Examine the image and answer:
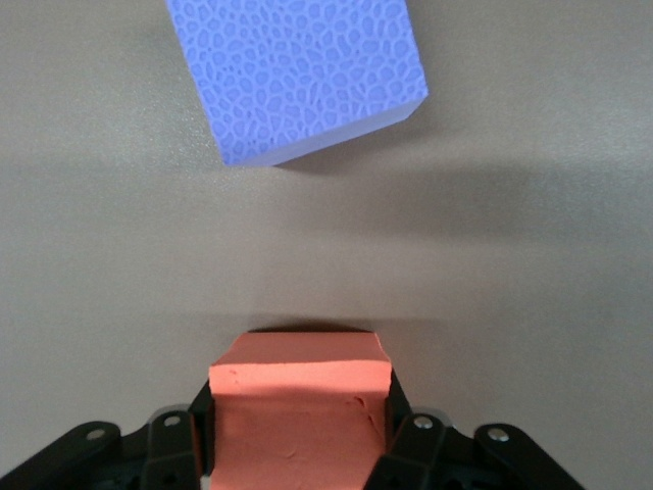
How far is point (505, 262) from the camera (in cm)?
17.1

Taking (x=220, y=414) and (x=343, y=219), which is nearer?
(x=220, y=414)

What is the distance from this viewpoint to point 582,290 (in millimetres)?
171

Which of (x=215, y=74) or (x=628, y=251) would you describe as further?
(x=628, y=251)

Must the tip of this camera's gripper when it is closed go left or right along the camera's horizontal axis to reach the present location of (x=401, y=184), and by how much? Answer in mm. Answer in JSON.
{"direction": "right", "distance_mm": 41}

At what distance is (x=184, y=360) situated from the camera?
0.192 metres

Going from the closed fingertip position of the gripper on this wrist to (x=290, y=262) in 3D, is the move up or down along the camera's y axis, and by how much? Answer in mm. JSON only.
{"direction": "up", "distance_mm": 56}

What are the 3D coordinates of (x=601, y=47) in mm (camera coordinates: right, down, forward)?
(104, -78, 151)

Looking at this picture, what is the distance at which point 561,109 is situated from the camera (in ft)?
0.513

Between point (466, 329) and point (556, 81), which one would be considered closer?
point (556, 81)

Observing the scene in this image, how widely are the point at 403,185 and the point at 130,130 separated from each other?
120mm

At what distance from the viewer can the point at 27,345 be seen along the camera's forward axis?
196mm

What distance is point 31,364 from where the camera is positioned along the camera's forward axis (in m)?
0.198

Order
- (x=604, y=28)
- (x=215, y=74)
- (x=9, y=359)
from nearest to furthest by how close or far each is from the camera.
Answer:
(x=215, y=74) < (x=604, y=28) < (x=9, y=359)

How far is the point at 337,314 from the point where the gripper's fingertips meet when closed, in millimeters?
39

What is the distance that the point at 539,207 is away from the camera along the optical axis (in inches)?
6.50

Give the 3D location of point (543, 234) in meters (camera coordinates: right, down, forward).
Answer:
(0.091, -0.006, 0.167)

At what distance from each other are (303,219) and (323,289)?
3.3cm

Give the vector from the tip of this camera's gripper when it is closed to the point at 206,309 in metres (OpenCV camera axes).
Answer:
(-0.047, -0.034, 0.021)

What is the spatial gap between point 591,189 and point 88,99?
0.215 m

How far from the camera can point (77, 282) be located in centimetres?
18.7

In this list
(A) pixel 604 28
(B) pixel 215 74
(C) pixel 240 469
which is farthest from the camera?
(A) pixel 604 28

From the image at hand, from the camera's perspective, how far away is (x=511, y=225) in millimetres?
167

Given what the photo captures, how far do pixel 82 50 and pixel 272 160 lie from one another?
0.331 ft

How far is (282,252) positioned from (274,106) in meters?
0.080

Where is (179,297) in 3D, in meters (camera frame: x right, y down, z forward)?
(-0.071, 0.023, 0.185)

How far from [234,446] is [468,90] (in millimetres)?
158
